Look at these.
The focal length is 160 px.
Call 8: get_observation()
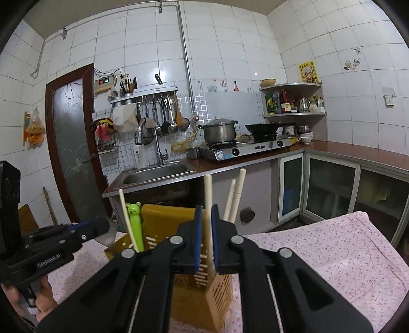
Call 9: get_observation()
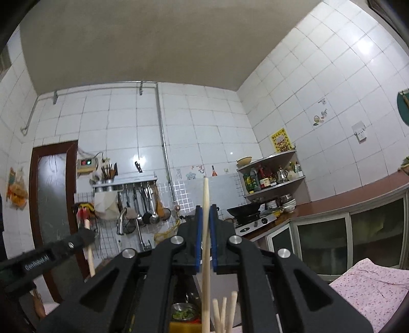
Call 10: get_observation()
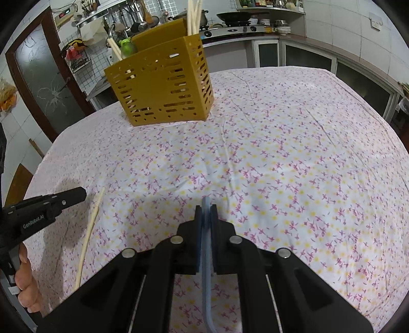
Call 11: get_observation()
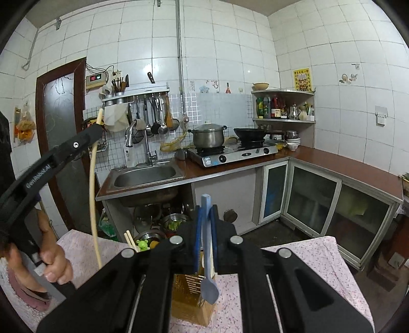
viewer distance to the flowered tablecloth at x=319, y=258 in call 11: 11.9 inches
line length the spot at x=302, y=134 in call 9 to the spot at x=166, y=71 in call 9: 70.9 inches
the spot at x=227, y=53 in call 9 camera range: 62.6 inches
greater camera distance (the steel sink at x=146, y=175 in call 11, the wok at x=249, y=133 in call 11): the wok
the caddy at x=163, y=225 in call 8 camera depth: 7.6 inches
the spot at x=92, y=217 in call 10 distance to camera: 6.5 inches
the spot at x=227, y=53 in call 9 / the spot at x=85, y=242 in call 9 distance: 85.1 inches
